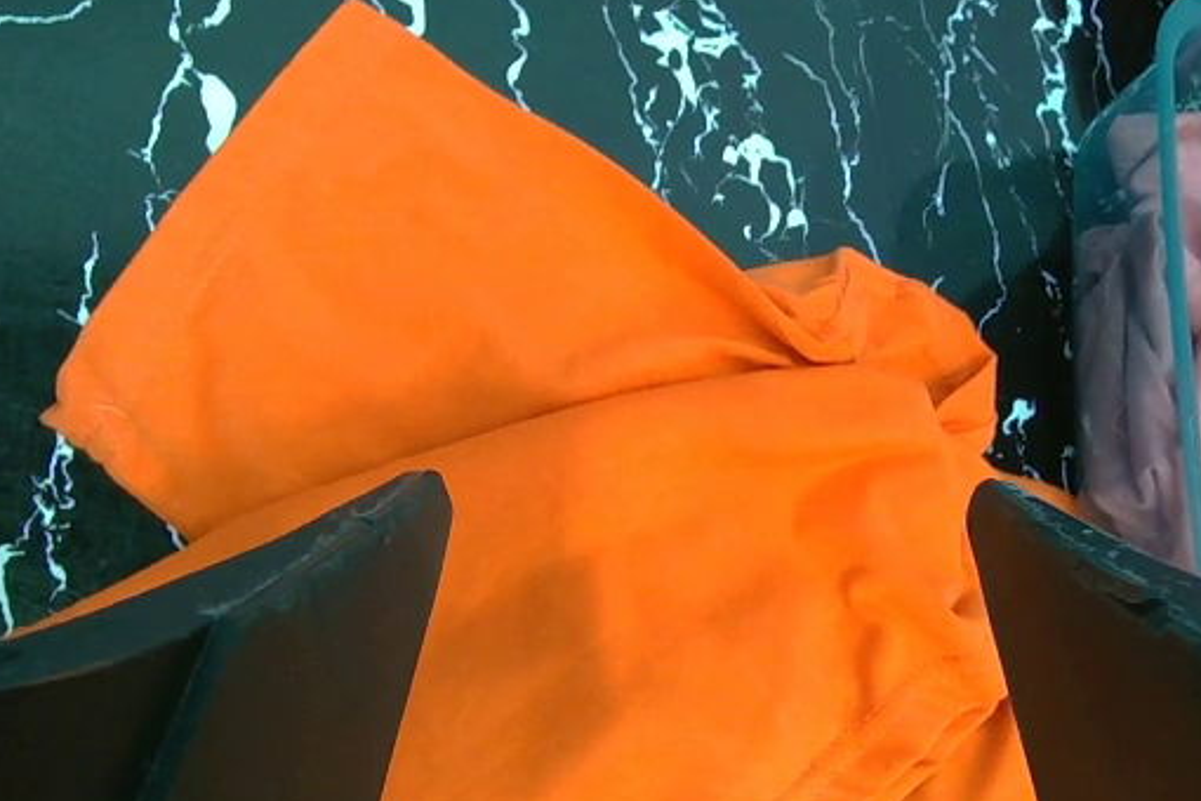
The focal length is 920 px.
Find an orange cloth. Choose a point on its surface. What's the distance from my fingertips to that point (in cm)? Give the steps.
Where the fingertips would meet: at (707, 509), depth ≈ 14.9 cm
Orange cloth: at (707, 712), depth ≈ 23.9 cm
Forward = object depth - fingertip depth = 23.9 - 14.9 = 9.0 cm
Right of the fingertips ≈ -0.1 cm
Down from the fingertips ≈ 6.5 cm
Total distance = √(forward² + right² + down²) = √(9.0² + (-0.1)² + 6.5²) = 11.1 cm
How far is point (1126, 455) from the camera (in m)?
0.341
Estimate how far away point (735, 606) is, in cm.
25.4
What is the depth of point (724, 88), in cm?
34.9
